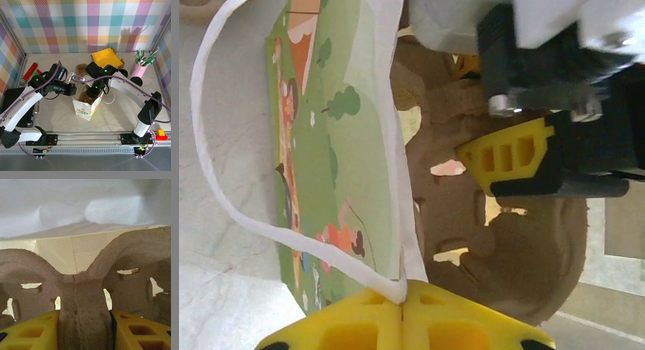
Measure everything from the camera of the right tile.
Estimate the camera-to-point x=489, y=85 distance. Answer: about 7.2 centimetres
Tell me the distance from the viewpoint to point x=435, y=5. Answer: about 6.9 centimetres
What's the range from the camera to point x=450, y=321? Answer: about 7.2 centimetres
